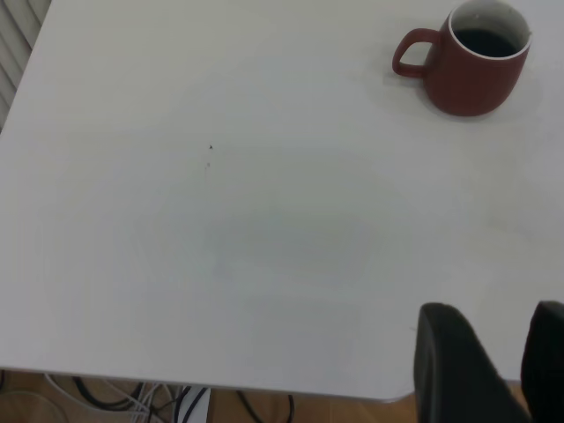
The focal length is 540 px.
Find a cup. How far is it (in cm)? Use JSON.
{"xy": [471, 70], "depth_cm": 52.0}
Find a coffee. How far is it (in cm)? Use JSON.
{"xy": [482, 41], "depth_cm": 55.3}
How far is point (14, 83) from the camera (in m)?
0.642
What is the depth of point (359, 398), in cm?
44.9
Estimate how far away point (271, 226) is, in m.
0.517
